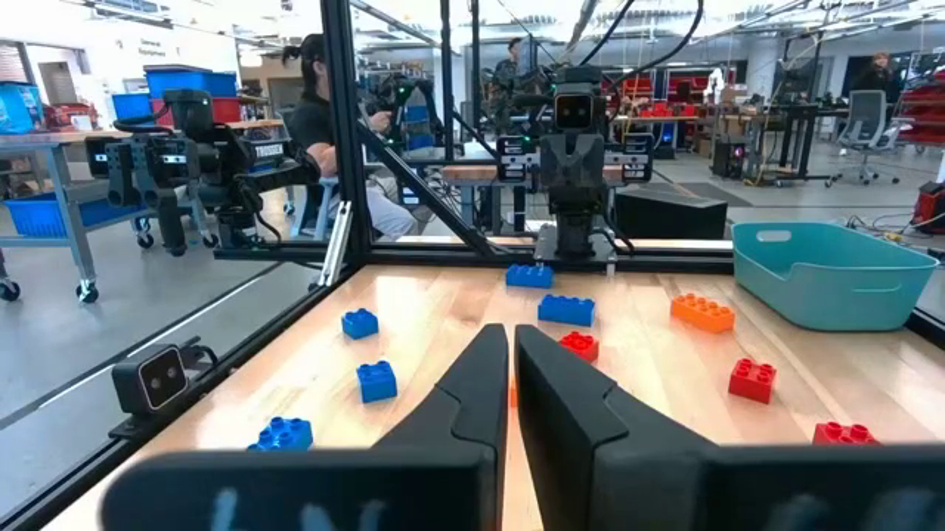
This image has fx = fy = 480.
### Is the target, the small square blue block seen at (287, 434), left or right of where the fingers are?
left

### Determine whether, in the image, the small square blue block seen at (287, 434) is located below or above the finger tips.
below

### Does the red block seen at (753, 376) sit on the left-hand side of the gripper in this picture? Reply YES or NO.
NO

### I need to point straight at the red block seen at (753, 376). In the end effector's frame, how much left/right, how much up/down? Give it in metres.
0.239 metres to the right, 0.186 metres down

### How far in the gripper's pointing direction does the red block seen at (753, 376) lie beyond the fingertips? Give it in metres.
approx. 0.262 metres

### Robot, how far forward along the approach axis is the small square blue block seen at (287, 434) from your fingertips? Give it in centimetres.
approx. 19.9 centimetres

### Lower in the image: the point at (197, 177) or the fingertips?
the fingertips

